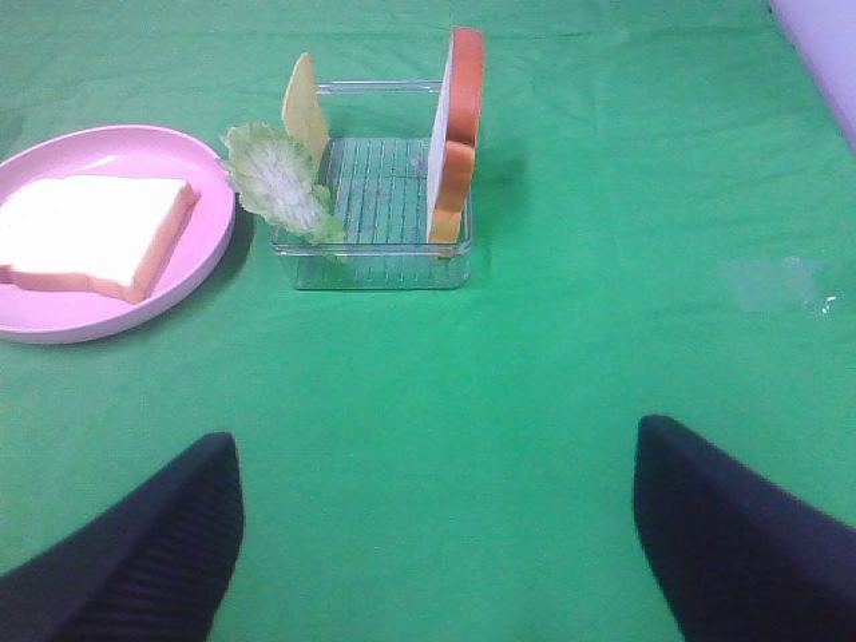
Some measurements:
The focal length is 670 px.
Scanning the gripper right-to-left across the camera view, does it line up with the lettuce at (278, 182) after or before crossing where it is now?

after

To push the upright bread at (455, 146) toward the lettuce at (278, 182), should I put my hand on the left or right side of the upright bread at (455, 146), as seen from the camera?

right

